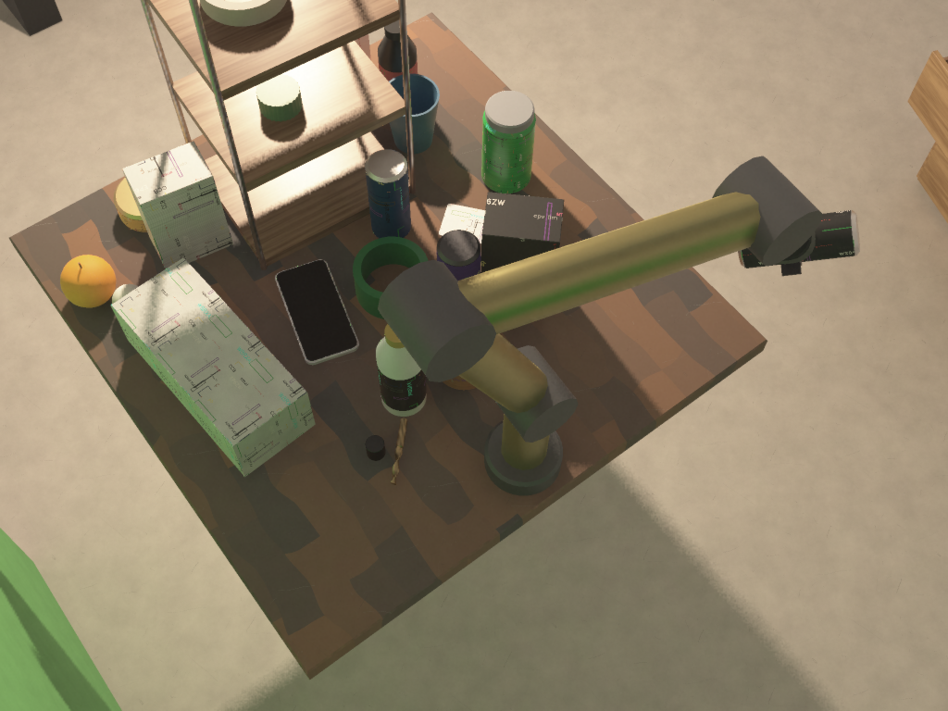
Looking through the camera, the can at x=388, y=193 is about 143 centimetres away.
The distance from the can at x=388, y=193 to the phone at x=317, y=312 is 18 centimetres.
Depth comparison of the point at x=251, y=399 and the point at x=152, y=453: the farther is the point at x=152, y=453.
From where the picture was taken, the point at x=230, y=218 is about 154 centimetres away.
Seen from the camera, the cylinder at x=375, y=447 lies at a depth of 134 centimetres.
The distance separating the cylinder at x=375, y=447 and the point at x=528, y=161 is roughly 45 centimetres.
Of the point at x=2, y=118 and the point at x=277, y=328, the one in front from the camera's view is the point at x=277, y=328.
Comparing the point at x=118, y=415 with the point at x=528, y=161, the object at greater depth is the point at x=118, y=415.
